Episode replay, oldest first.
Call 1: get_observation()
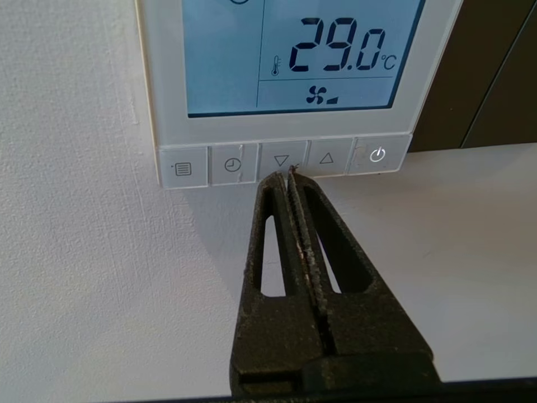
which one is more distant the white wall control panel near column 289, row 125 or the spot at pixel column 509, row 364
the spot at pixel column 509, row 364
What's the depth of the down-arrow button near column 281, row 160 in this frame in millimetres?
119 mm
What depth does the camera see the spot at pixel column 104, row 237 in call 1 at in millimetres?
140 mm
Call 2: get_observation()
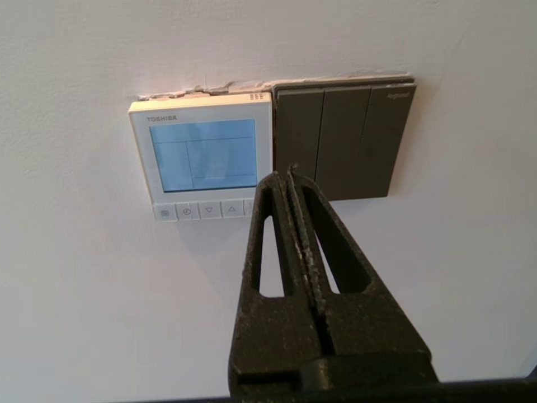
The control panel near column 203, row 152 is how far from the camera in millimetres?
227 mm
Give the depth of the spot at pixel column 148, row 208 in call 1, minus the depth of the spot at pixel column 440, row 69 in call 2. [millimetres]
-99 mm
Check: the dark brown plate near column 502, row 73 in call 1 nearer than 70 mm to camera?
nope
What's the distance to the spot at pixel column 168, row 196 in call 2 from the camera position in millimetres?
243 mm
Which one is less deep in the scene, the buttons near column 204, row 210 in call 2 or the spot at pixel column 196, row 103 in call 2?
the spot at pixel column 196, row 103 in call 2
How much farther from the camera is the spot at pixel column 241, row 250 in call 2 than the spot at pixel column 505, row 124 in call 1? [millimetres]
148 mm
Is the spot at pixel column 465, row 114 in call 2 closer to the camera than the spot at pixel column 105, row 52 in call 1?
nope
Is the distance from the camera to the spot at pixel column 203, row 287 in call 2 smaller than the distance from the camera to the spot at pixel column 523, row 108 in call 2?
nope
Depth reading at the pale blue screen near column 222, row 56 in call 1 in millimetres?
96 mm
